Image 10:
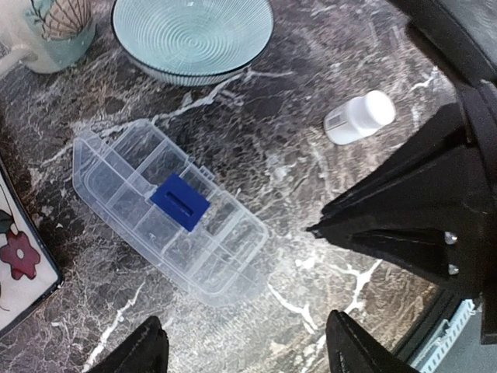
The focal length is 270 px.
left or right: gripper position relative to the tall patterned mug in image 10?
right
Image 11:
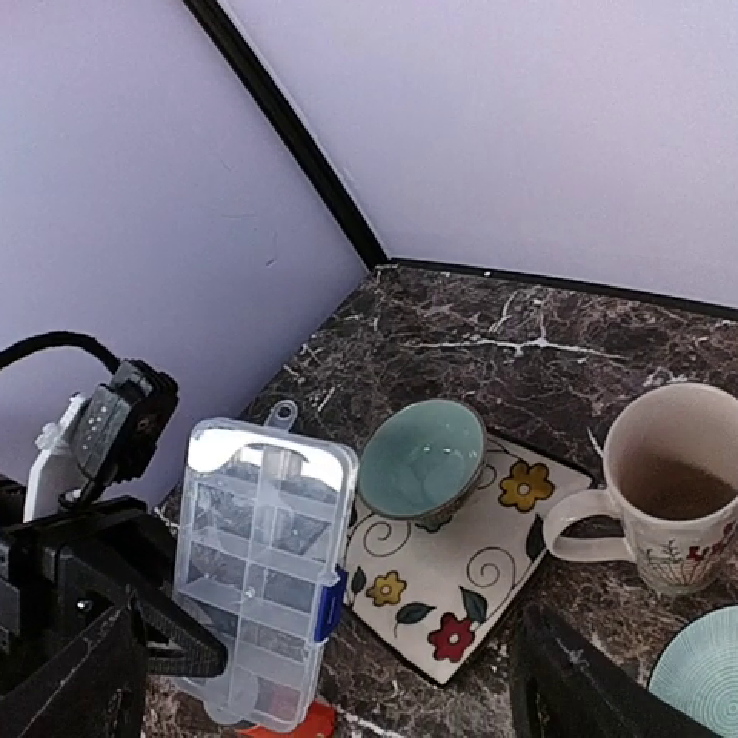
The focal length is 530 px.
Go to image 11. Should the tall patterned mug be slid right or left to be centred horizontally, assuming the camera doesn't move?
left
